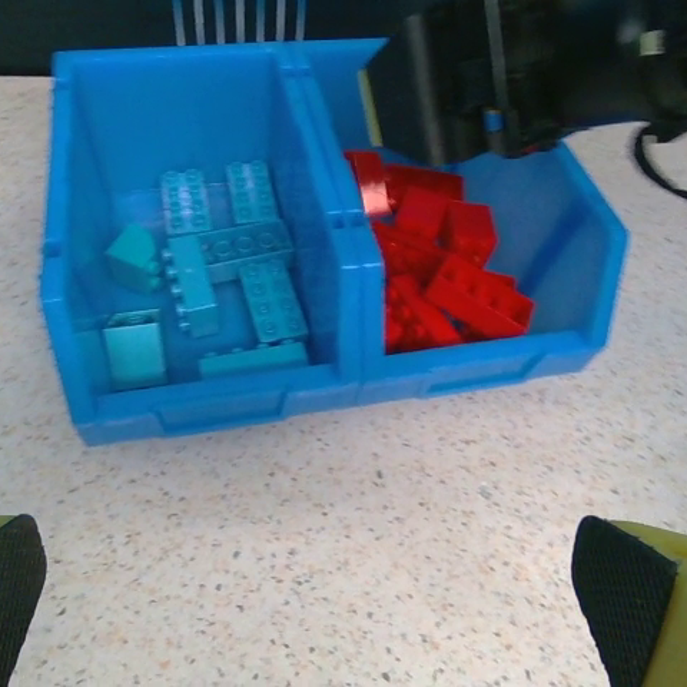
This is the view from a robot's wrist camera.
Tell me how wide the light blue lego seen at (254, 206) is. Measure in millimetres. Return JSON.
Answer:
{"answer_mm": 30}
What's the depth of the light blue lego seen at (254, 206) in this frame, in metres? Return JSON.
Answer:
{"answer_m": 0.416}
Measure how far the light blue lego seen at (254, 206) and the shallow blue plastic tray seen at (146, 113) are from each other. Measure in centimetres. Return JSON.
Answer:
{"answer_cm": 9.8}
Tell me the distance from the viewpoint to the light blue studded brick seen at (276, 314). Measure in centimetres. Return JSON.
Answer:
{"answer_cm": 36.4}
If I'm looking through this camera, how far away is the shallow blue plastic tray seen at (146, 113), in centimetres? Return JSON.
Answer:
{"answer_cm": 38.8}
